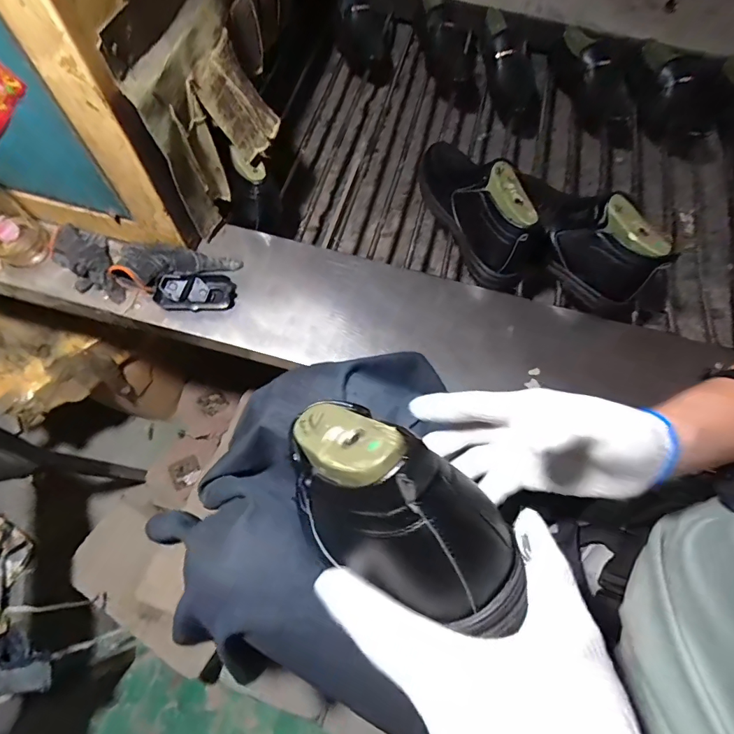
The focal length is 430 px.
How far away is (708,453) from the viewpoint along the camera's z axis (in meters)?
0.318

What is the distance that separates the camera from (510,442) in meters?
0.343

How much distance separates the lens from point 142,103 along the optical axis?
1.567ft

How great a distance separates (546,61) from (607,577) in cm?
118.5

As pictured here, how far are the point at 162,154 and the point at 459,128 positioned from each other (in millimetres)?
757

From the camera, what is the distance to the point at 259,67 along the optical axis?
705mm

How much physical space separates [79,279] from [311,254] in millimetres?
358

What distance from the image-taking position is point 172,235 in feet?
2.091

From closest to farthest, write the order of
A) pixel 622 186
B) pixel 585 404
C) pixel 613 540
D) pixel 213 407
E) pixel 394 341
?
pixel 585 404 < pixel 613 540 < pixel 394 341 < pixel 622 186 < pixel 213 407

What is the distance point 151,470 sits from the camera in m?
1.176

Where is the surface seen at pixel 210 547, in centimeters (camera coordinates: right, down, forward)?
(-14.6, 16.9, 39.8)

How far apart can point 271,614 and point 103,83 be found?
1.784 feet

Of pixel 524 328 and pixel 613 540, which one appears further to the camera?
pixel 524 328

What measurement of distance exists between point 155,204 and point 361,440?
51.0 centimetres

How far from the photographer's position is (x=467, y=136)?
40.50 inches

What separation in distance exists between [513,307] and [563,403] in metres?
0.368

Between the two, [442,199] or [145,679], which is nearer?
[442,199]

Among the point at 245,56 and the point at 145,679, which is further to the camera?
the point at 145,679

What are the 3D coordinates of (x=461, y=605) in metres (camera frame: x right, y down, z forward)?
(0.050, 0.127, 0.227)

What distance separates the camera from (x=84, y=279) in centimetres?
65.4

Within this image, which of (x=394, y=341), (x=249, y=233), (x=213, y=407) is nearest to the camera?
(x=394, y=341)

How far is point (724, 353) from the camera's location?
2.152 ft

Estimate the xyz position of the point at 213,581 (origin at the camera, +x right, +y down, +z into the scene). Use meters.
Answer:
(-0.138, 0.193, 0.383)
